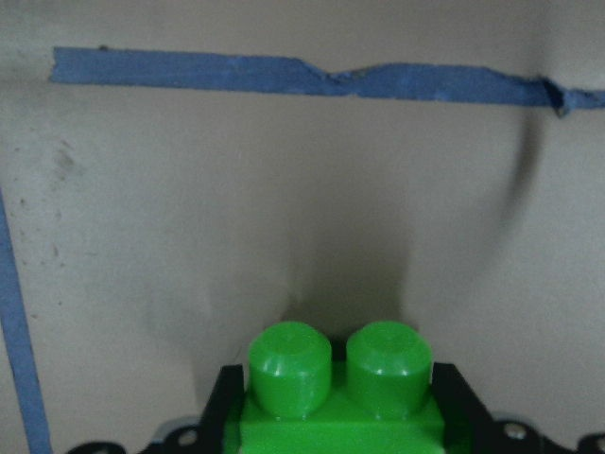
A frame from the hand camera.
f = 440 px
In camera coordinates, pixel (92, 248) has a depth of 151 millimetres.
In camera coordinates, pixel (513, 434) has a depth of 105 millimetres.
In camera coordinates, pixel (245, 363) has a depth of 165 millimetres.
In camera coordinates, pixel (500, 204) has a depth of 140 millimetres.
